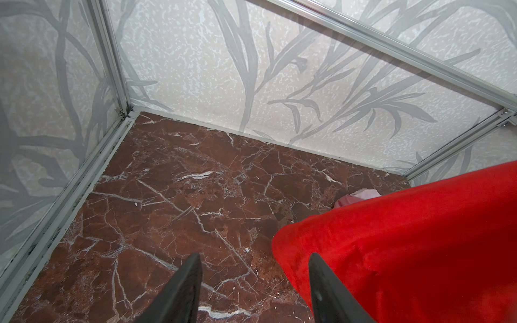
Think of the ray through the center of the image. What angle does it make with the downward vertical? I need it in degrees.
42 degrees
